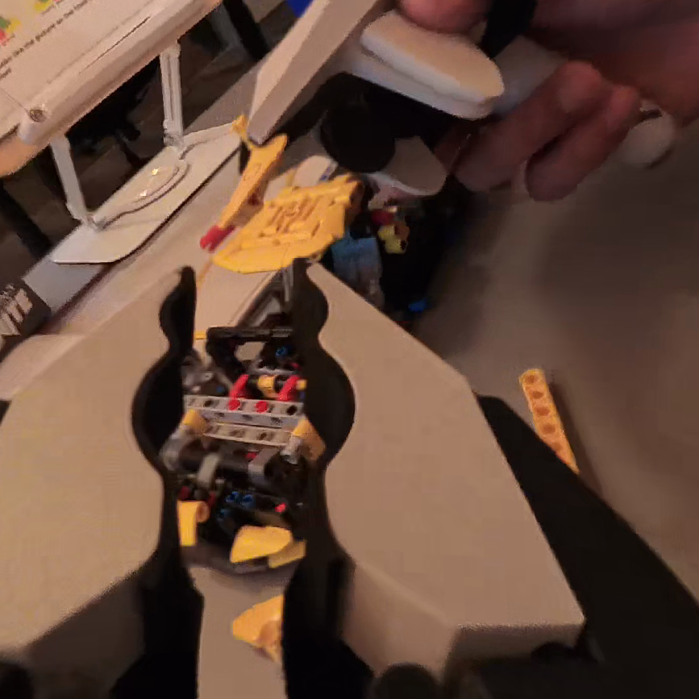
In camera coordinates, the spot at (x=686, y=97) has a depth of 26 cm.
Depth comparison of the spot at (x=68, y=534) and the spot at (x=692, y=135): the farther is the spot at (x=692, y=135).
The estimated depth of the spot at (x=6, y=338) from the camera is 49 cm.
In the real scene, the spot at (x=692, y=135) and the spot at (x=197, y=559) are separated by 29 cm, point to point.
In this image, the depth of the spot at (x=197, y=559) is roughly 25 cm.
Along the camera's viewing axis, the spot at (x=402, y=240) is 30 cm out.
